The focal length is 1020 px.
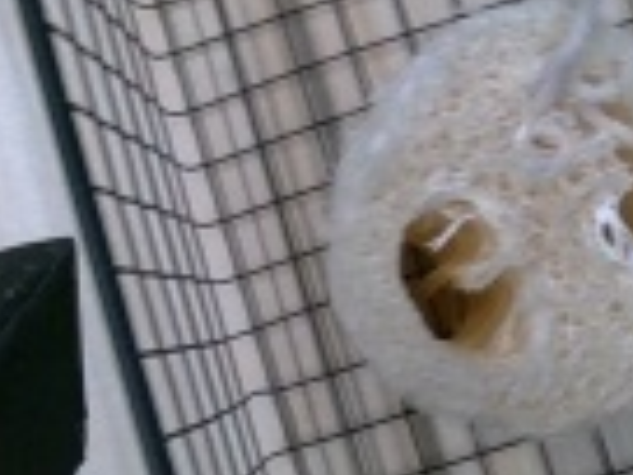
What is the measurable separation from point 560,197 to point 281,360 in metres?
0.10

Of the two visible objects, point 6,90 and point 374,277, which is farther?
point 6,90

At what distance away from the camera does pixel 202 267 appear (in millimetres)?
229

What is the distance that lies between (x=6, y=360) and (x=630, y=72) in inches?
3.65

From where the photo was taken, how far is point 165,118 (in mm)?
233

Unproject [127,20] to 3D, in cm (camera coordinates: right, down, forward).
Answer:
(-4.3, -5.0, 23.5)

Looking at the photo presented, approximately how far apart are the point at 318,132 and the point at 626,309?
10.1cm

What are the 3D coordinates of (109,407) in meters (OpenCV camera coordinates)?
(-0.046, 0.038, 0.229)

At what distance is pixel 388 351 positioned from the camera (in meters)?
0.14

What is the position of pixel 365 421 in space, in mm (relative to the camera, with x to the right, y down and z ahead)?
(11, 40, 222)

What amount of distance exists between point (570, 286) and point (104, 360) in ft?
0.41

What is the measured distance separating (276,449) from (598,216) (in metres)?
0.11

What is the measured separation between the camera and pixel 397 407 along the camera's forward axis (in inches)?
8.73

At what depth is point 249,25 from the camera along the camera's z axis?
231 mm

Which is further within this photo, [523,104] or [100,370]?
[100,370]

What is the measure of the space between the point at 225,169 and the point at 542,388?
0.11m

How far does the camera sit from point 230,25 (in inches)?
9.13

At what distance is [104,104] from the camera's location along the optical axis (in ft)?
0.77

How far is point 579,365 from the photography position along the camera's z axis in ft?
0.47

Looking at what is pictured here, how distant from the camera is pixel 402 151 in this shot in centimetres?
13.9

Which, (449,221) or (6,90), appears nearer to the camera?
(449,221)
